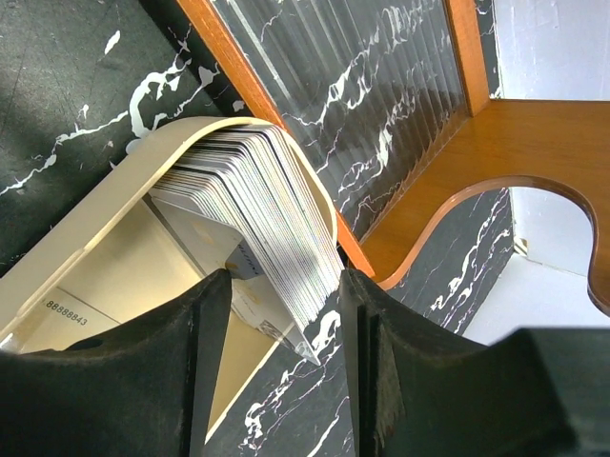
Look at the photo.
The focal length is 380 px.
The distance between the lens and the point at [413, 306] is 36 cm.
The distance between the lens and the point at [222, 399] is 18 cm.
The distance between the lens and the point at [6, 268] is 14 cm.
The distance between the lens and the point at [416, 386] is 6 cm.
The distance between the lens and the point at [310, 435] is 30 cm.
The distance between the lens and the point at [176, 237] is 17 cm.
